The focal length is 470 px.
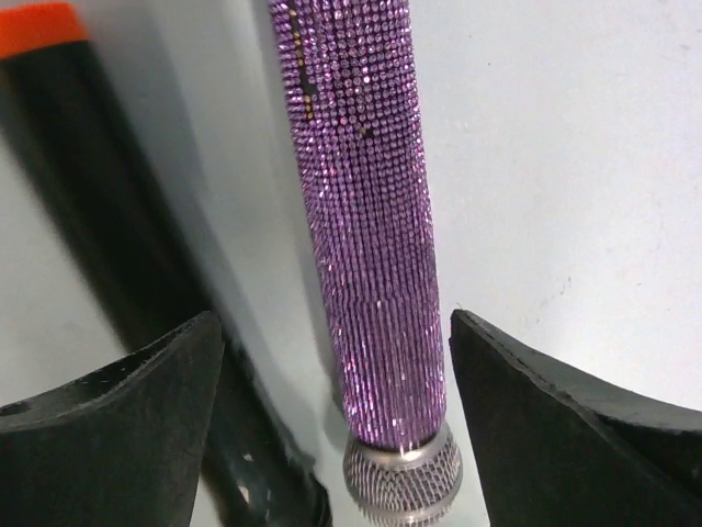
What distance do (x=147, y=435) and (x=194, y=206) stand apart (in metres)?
0.096

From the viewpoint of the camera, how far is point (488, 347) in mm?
112

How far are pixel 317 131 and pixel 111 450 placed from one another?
0.092m

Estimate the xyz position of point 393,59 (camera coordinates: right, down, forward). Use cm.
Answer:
(1.1, -5.4, 12.6)

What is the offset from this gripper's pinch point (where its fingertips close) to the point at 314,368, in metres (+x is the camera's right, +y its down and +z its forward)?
(-0.011, 0.028, 0.057)

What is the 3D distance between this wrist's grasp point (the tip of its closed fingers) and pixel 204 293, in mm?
47

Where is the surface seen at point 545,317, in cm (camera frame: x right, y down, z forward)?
(8.7, 2.4, 21.2)

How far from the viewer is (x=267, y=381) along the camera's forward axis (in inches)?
8.09

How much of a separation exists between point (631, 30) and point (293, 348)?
17.1 cm

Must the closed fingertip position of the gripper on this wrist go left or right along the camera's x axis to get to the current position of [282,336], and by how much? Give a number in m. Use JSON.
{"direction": "left", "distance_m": 0.024}

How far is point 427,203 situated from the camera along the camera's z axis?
15.5 cm

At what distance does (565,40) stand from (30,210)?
0.626 ft

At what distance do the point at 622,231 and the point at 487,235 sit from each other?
0.059 m

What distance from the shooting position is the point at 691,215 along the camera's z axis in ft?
0.655

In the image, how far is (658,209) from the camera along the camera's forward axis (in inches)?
7.70

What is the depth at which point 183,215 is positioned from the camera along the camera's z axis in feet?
0.546

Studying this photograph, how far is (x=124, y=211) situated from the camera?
13.7cm

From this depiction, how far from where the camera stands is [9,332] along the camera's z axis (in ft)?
0.579

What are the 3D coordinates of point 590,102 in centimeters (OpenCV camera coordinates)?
(8.6, -5.8, 17.1)

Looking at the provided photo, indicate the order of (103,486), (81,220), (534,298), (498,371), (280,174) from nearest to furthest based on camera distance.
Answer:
(103,486)
(498,371)
(81,220)
(280,174)
(534,298)

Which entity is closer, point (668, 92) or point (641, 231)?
point (668, 92)

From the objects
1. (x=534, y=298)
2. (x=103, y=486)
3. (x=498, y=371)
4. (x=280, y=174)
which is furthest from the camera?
(x=534, y=298)

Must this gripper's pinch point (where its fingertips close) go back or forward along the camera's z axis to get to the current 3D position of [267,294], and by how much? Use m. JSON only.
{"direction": "forward", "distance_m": 0.037}

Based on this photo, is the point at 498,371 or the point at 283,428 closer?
the point at 498,371

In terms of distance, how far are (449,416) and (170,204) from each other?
0.161 m

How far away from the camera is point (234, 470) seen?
0.177 meters
